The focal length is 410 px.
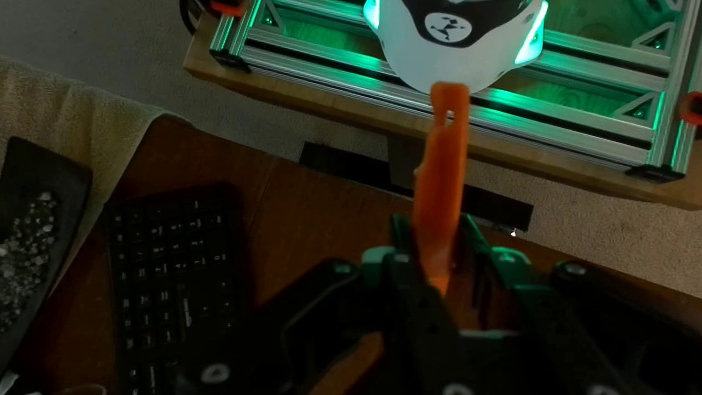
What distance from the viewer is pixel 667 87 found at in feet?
1.31

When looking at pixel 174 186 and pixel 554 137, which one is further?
pixel 174 186

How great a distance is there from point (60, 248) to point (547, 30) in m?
0.55

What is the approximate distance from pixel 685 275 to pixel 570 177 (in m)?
0.88

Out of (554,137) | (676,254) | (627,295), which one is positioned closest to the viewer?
(627,295)

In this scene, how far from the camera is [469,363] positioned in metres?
0.08

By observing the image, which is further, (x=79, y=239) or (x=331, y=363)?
(x=79, y=239)

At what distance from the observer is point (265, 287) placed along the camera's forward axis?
0.41 metres

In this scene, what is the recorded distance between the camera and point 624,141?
40.0 centimetres

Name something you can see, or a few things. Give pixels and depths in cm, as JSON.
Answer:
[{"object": "handle", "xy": [443, 163], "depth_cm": 15.1}]

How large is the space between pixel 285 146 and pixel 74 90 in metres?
0.77

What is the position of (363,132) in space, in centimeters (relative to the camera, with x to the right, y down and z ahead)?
(3.7, -19.0, 119.3)

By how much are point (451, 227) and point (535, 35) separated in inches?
12.90

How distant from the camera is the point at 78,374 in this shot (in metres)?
0.42

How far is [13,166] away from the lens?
1.395 feet

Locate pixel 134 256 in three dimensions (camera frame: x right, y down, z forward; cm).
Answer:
(-21.3, 5.8, 40.4)

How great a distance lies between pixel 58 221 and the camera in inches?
16.70

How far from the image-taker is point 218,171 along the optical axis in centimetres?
43.4
